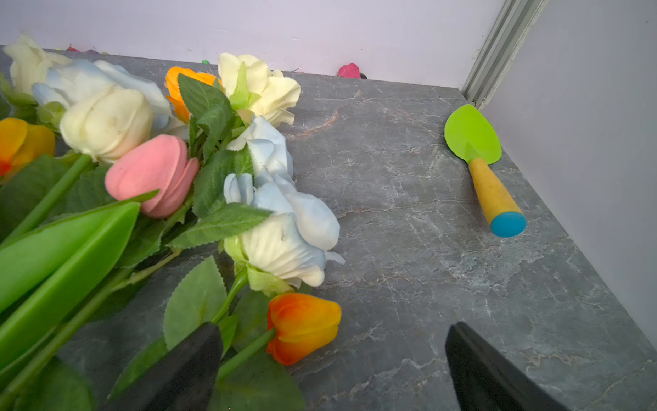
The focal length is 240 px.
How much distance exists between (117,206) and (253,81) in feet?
0.442

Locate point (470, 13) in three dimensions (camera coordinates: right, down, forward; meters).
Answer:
(0.205, -0.257, 0.337)

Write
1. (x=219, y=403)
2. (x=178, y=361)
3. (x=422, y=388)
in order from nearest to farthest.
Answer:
(x=178, y=361)
(x=219, y=403)
(x=422, y=388)

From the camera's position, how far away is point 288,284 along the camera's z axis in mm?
140

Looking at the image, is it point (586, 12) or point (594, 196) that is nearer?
point (594, 196)

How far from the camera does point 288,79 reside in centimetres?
20.9

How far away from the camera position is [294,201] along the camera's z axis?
135mm

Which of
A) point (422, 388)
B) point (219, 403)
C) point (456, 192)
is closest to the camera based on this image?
point (219, 403)

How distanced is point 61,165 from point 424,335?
0.237 m

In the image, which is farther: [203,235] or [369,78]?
[369,78]

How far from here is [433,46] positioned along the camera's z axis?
1.203ft

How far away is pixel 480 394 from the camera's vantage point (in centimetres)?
7.9

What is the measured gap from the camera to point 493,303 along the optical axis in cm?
18.0

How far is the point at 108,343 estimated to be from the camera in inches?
5.52

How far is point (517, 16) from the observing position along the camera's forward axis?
0.330 metres

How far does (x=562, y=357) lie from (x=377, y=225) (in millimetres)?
151

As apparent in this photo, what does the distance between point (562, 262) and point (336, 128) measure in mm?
254

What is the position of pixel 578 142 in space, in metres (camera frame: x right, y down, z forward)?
(0.292, -0.069, 0.274)

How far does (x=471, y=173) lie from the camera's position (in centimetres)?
26.2

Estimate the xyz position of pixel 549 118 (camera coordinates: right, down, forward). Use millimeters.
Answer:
(292, -106, 309)

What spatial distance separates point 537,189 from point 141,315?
0.426 metres

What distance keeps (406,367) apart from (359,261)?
70mm

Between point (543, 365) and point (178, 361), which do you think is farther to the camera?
point (543, 365)
